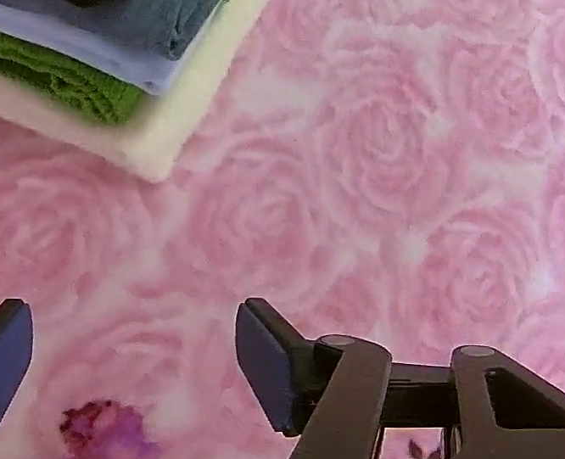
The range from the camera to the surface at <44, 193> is 40.5 centimeters.
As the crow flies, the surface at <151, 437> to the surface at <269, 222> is 16.0 centimeters.
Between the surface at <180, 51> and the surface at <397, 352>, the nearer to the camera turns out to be the surface at <180, 51>.
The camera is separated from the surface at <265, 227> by 42.5 centimeters.
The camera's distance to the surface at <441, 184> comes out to 45.7 centimeters.
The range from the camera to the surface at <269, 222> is 42.7 centimeters.
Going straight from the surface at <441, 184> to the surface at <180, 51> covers 23.3 centimeters.
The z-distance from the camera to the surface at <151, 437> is 37.2 centimeters.
